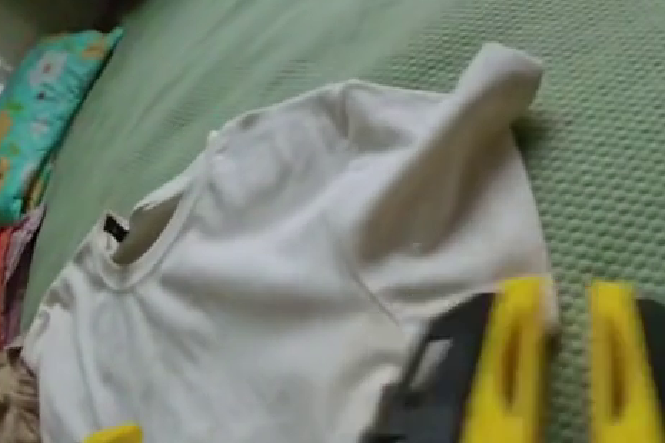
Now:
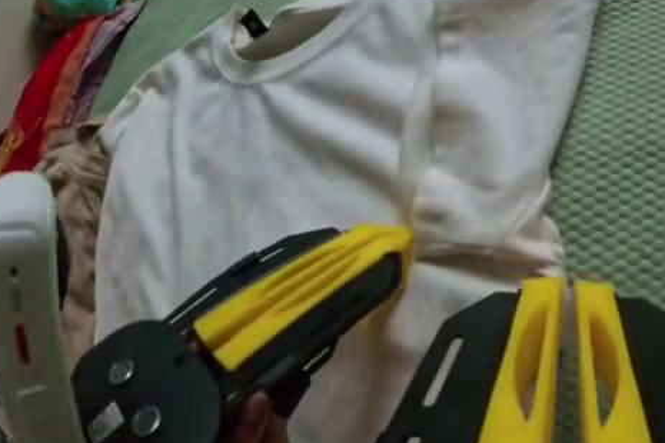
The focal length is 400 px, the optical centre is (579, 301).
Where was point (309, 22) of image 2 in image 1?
[159, 215]
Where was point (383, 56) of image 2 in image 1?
[223, 233]
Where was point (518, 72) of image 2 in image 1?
[332, 218]
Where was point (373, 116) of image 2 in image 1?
[223, 300]
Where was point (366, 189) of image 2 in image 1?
[232, 376]
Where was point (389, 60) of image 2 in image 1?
[226, 239]
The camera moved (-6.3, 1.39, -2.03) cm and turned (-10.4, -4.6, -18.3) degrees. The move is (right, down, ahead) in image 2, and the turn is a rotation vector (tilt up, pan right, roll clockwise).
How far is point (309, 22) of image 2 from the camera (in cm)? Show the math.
Match in image 1: (159, 215)
Lens distortion: too large to triangulate
Depth by eye ≈ 23.0 cm
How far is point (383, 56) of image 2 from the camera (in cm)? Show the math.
Match in image 1: (223, 233)
Lens distortion: too large to triangulate
Depth by eye ≈ 23.1 cm
